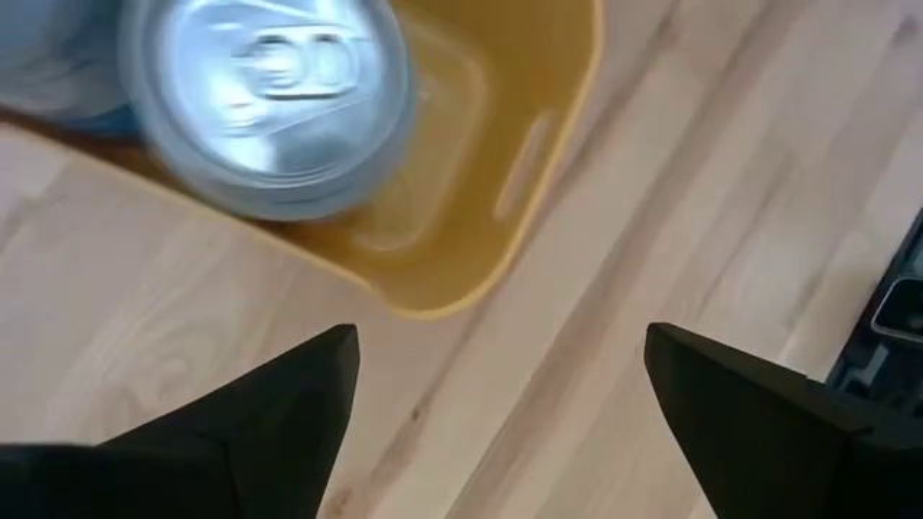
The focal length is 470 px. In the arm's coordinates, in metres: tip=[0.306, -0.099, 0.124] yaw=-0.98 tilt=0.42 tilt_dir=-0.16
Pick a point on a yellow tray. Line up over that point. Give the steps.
Yellow tray: pixel (424, 245)
Spot straight below the gripper: (411, 290)
Error right in the image ~ 0.006 m
Error up in the image ~ 0.021 m
Image right, in the arm's axes = (cos(yaw), sin(yaw)) = (cos(-0.98), sin(-0.98)) = (0.557, -0.830)
Image up, in the arm's axes = (-sin(yaw), cos(yaw)) = (0.830, 0.557)
Move = error right * image right + error up * image up = 0.006 * (0.557, -0.830) + 0.021 * (0.830, 0.557) = (0.021, 0.007) m
New position = tip + move = (0.306, -0.099) + (0.021, 0.007) = (0.327, -0.092) m
Distance to move = sqrt(0.021**2 + 0.007**2) = 0.022 m
Lined up before the move (within 0.02 m)? 0.022 >= 0.02, so no
